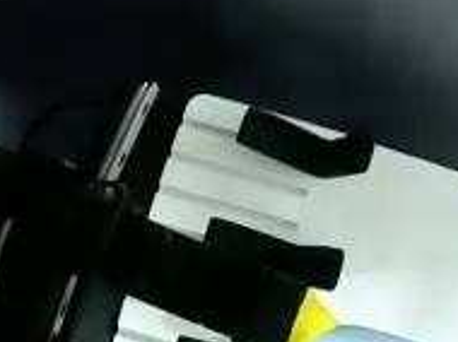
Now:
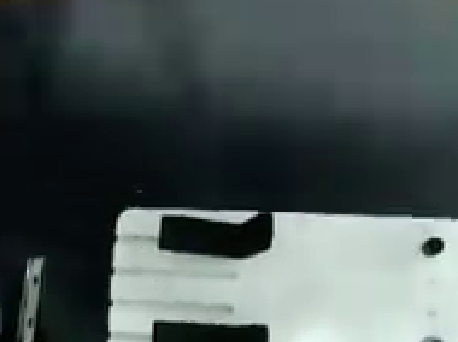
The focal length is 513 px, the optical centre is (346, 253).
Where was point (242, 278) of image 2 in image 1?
[311, 197]
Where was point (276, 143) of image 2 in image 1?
[372, 72]
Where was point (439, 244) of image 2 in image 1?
out of view
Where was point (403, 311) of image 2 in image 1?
out of view
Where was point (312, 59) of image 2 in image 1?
[424, 2]
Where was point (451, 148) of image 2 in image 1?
out of view
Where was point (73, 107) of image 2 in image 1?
out of view
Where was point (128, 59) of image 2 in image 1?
out of view
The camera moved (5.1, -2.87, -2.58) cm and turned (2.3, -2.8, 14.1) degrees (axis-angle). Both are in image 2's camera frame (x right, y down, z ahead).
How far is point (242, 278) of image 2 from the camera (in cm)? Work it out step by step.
Same point in image 1: (311, 197)
Lens distortion: small
Corrected for the turn = (311, 197) rotated by (-2.3, 2.8, -14.1) degrees = (326, 225)
Parallax in x = 326 - 242 = 84 px
Pixels from centre = 326 - 346 = -20 px
Depth = (focal length * move right - pixels from centre * move ahead) / parallax = (513 * 5.1 - (-20) * (-2.58)) / 84 = (2616.3 - 51.6) / 84 = 2564.7 / 84 = 30.5 cm
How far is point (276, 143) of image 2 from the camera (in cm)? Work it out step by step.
Same point in image 1: (372, 72)
Lens distortion: too large to triangulate
Depth ~ 33.0 cm
